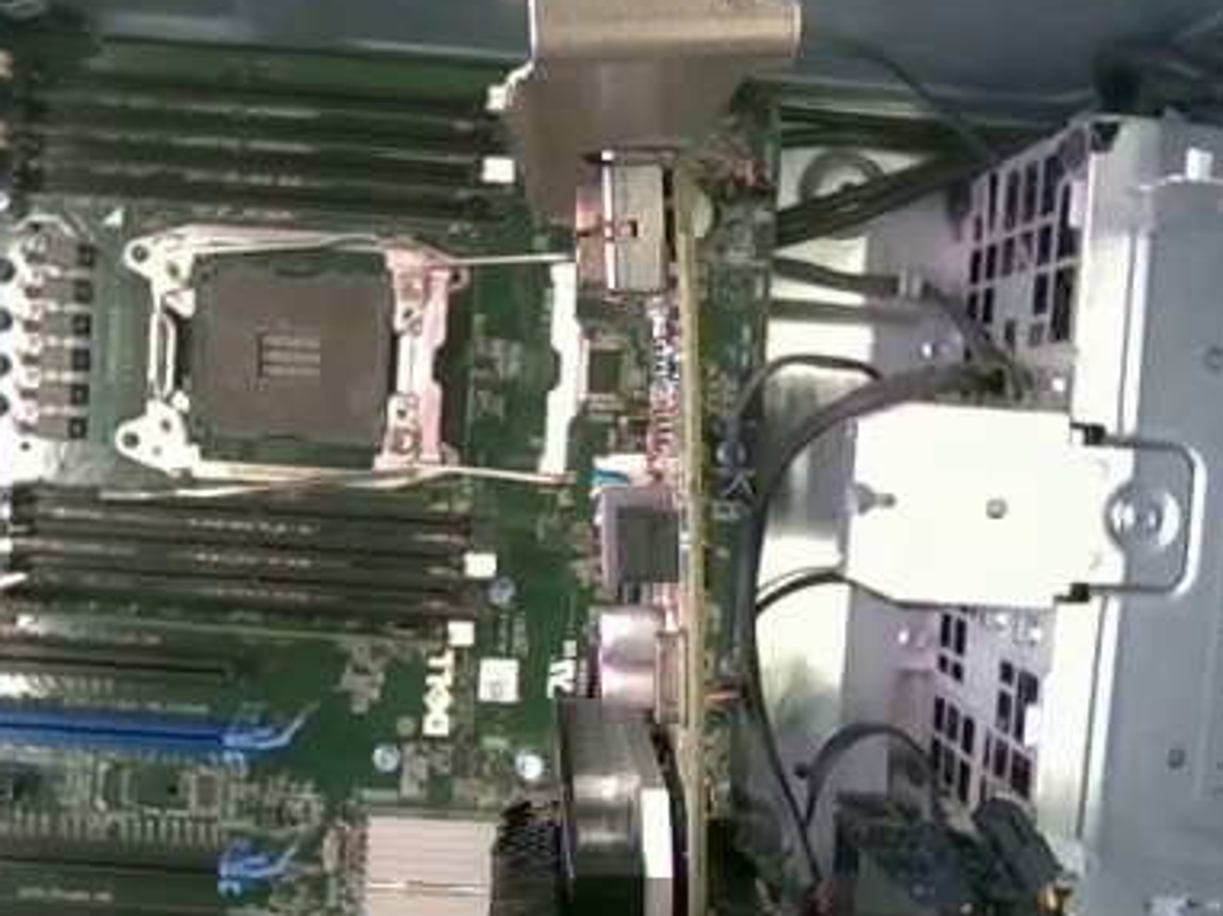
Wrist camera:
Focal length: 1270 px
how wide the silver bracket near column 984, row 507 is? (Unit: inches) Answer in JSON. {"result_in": 1.9}
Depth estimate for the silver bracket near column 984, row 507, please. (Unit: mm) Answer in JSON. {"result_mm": 308}
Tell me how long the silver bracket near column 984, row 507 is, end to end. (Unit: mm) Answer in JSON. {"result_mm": 83}
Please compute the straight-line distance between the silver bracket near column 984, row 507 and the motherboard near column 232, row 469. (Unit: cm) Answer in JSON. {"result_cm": 21.6}
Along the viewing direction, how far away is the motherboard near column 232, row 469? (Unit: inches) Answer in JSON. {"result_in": 15.0}
